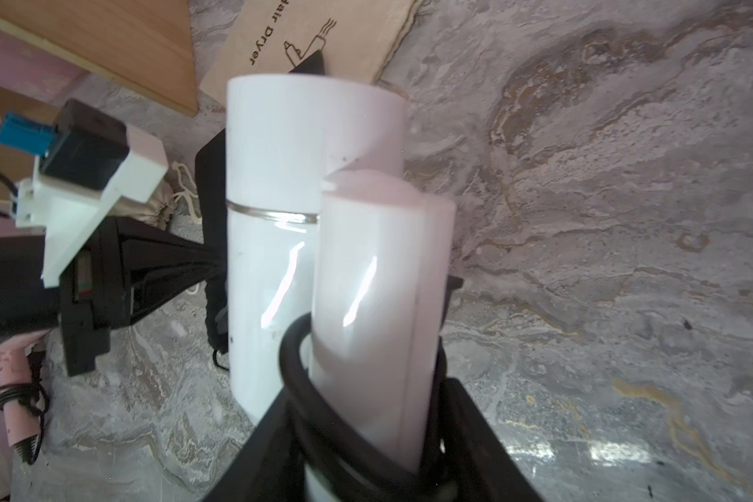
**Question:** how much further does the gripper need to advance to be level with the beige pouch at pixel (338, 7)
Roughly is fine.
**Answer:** 13 inches.

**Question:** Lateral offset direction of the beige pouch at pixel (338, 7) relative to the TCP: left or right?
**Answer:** Left.

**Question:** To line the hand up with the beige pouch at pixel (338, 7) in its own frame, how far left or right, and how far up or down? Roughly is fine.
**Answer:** Left by 1 inch; up by 5 inches.

